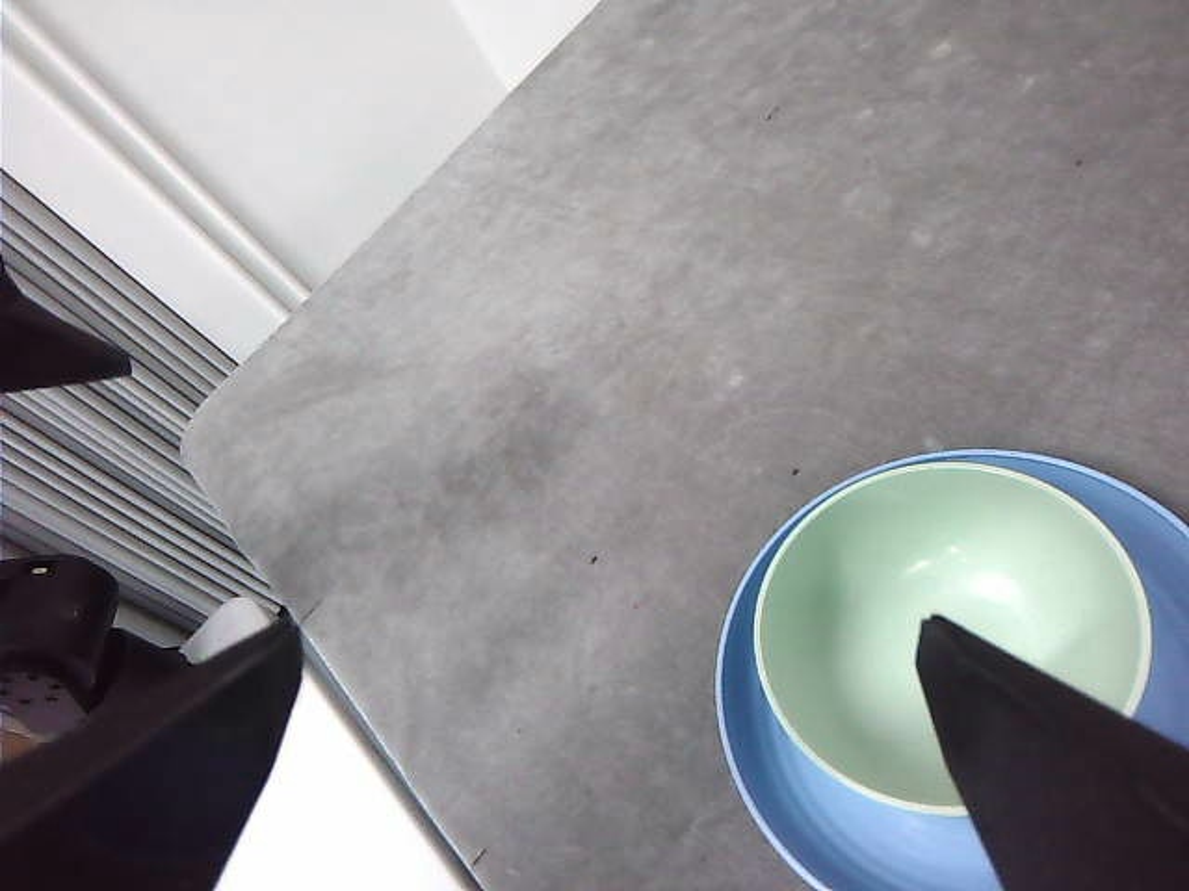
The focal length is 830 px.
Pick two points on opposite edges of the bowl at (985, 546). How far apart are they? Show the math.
Actual size: about 13.6 cm
Opposite edges: (781, 722), (1107, 529)
Size in the image = sqrt((1107 - 781)^2 + (722 - 529)^2) = 379 px
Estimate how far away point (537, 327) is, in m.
0.62
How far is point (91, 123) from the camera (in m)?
1.23
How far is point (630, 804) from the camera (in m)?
0.38
